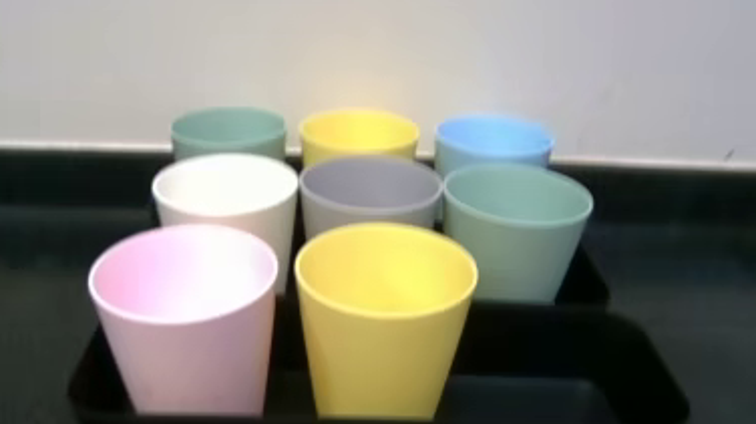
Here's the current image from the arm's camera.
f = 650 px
The width across the yellow cup at pixel (x=385, y=276) works out to 6.3 cm.
To grasp the green cup at pixel (x=537, y=199), the gripper must open about 6.7 cm.
Looking at the black tray at pixel (x=563, y=404) and the pink cup at pixel (x=183, y=278), the one further back is the black tray.
The span of the pink cup at pixel (x=183, y=278) from edge to edge is 6.5 cm.
As the crow flies, the black tray at pixel (x=563, y=404) to the green cup at pixel (x=537, y=199) is 11.8 cm.
